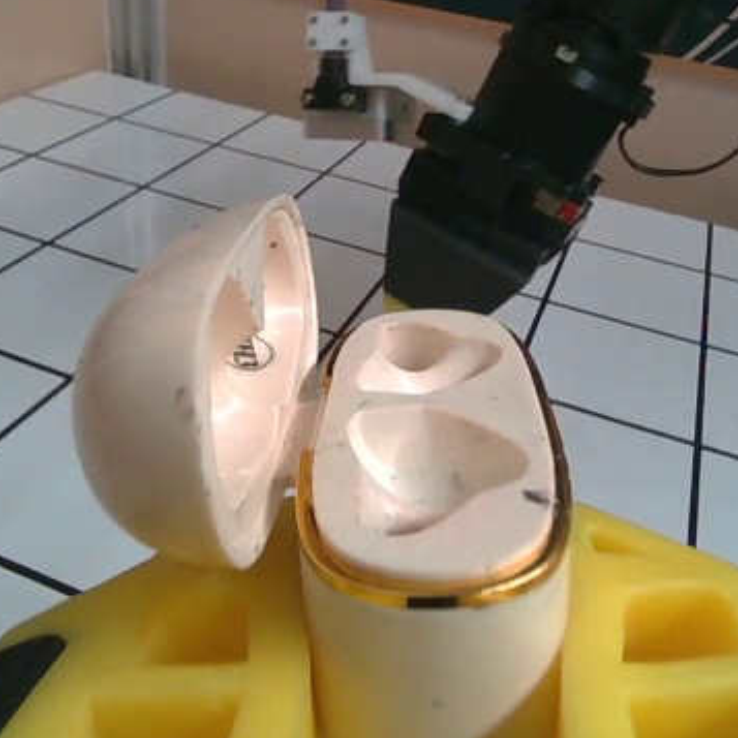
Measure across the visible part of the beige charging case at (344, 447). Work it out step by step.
True span ~ 4.0 cm
Endpoints: (107, 306), (549, 569)
Span in pixels = sqrt((549 - 107)**2 + (569 - 306)**2) = 514 px
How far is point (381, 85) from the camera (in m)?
0.333
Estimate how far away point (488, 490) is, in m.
0.065
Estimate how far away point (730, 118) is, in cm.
68.8
